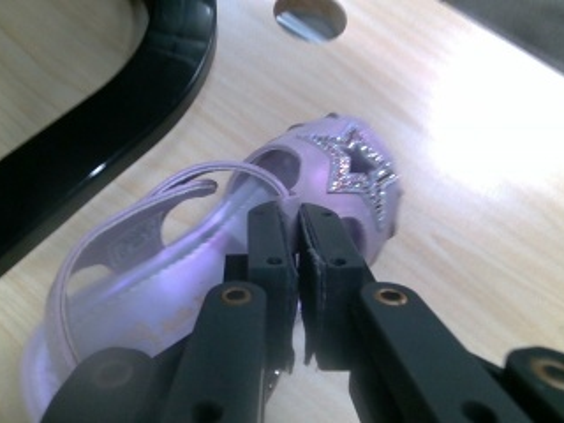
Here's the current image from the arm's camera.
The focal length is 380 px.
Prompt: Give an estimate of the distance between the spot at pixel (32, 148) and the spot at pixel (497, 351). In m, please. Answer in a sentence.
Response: The spot at pixel (32, 148) and the spot at pixel (497, 351) sit about 0.236 m from each other.

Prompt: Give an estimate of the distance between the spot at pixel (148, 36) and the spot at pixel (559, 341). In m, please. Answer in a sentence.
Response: The spot at pixel (148, 36) and the spot at pixel (559, 341) sit about 0.262 m from each other.

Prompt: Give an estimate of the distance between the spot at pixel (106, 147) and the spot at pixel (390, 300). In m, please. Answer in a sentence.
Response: The spot at pixel (106, 147) and the spot at pixel (390, 300) sit about 0.157 m from each other.

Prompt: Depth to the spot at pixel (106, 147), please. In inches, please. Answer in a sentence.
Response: From the lens, the spot at pixel (106, 147) is about 7.1 in away.

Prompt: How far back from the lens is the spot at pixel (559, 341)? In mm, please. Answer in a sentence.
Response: From the lens, the spot at pixel (559, 341) is about 190 mm away.

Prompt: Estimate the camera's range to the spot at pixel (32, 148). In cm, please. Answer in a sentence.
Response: Looking through the camera, the spot at pixel (32, 148) is about 17.1 cm away.

